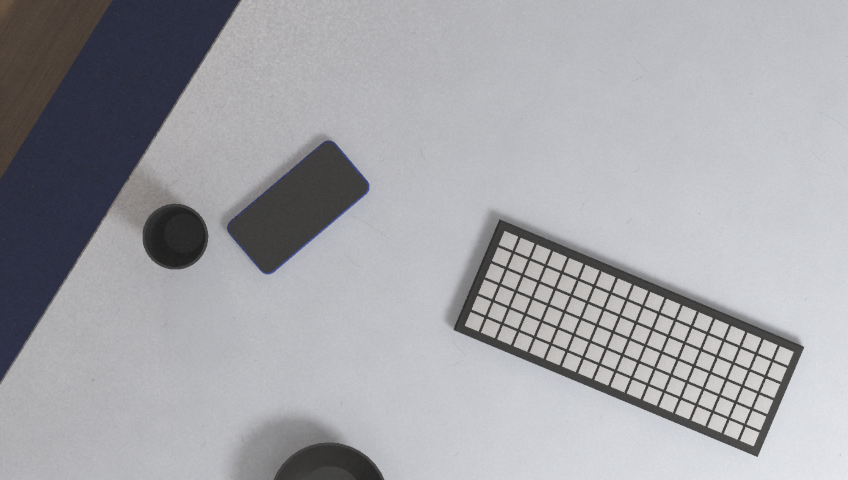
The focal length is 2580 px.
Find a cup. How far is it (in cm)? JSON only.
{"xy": [175, 236], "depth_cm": 279.7}
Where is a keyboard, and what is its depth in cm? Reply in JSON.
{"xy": [628, 338], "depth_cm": 279.0}
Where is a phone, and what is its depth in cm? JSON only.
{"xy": [298, 207], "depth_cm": 279.1}
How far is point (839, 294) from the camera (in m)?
2.802
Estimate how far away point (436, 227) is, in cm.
280.0
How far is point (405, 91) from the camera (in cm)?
279.4
